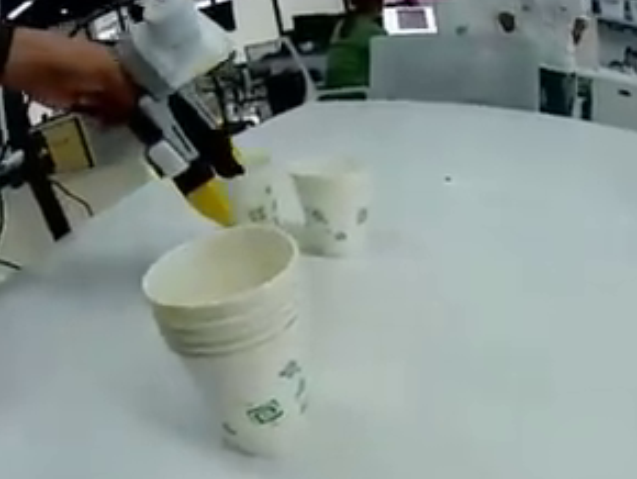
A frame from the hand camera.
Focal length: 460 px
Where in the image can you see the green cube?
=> not in frame
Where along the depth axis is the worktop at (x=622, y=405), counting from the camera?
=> 23.8 cm
